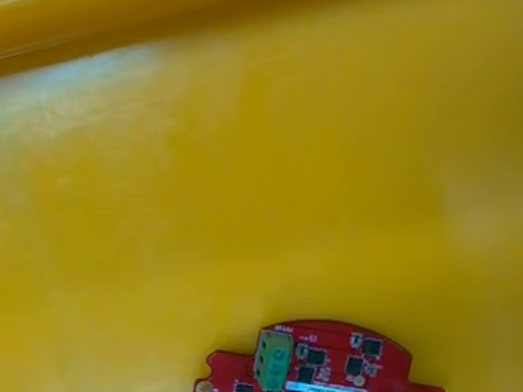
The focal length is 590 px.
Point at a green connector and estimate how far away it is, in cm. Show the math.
Position in the image: (273, 358)
Edges: (266, 391), (278, 332)
Size in pixels = √((278 − 266)² + (391 − 332)²) = 60 px
Actual size ≈ 2.2 cm
Distance from the camera = focal length × actual size ÷ size in pixels = 590 × 2.2 ÷ 60 = 21.6 cm
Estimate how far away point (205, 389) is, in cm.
20.7
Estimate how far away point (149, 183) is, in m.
0.188
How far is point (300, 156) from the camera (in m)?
0.182
